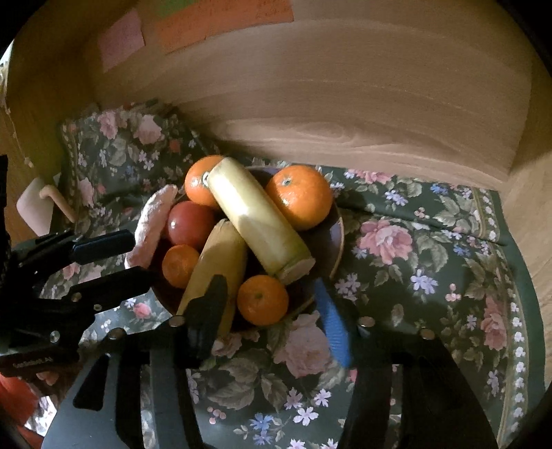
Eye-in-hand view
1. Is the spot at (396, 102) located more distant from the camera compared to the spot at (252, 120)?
no
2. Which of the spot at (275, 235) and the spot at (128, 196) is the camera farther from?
the spot at (128, 196)
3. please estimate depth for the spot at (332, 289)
10.2 centimetres
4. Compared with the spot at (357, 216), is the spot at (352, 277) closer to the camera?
yes
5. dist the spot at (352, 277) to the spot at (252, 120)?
24.0 centimetres
